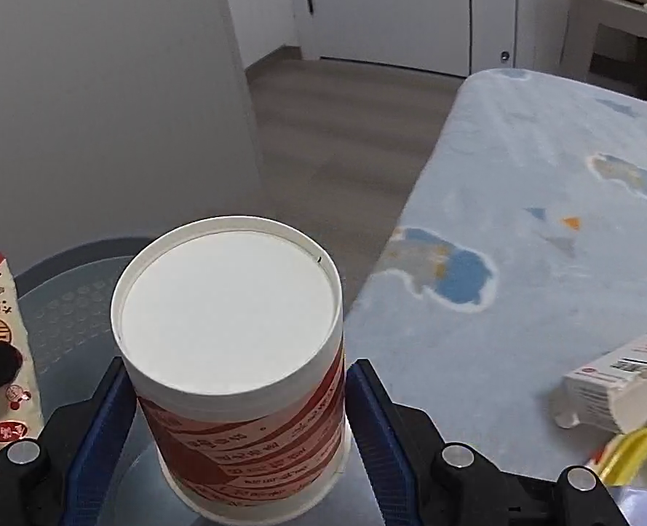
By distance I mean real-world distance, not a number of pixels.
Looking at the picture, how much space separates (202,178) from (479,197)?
53.0 cm

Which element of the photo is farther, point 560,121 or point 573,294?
point 560,121

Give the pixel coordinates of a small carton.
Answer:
(626, 378)

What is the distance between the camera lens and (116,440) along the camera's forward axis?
0.284ft

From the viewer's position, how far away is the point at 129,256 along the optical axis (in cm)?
31.1

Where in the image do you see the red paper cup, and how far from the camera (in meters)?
(241, 371), 0.085 meters

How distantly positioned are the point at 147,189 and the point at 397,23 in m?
1.206

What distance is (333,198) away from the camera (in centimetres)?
106.7

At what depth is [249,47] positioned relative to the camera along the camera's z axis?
1499 millimetres

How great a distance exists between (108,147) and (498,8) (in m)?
1.274

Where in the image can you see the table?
(605, 218)

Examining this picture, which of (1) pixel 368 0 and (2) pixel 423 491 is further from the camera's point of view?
(1) pixel 368 0

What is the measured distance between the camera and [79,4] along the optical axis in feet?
1.372

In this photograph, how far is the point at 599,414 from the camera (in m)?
0.162

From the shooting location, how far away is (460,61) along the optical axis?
1406mm

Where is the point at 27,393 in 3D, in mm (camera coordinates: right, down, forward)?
(-120, 56, 150)

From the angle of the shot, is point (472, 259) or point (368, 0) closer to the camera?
point (472, 259)

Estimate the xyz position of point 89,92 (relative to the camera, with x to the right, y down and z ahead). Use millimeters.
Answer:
(-290, -219, 483)

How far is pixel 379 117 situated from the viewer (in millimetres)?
1321

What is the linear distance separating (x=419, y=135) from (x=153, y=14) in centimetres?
87.5
